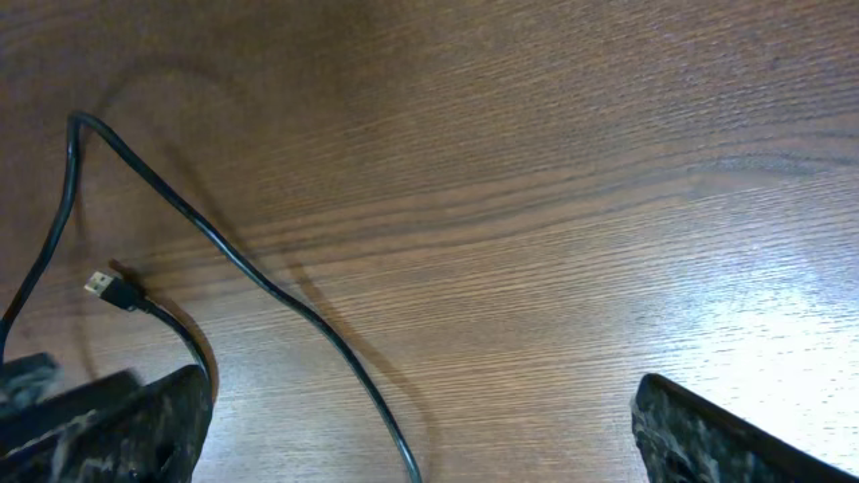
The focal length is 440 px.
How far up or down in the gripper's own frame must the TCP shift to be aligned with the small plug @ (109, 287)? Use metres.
It's 0.066 m down.
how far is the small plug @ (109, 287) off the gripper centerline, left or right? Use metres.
Close to 0.196 m left.
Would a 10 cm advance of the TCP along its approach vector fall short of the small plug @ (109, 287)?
yes
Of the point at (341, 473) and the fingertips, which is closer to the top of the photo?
The fingertips are nearer the top of the photo than the point at (341, 473).
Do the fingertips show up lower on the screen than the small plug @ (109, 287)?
Yes.
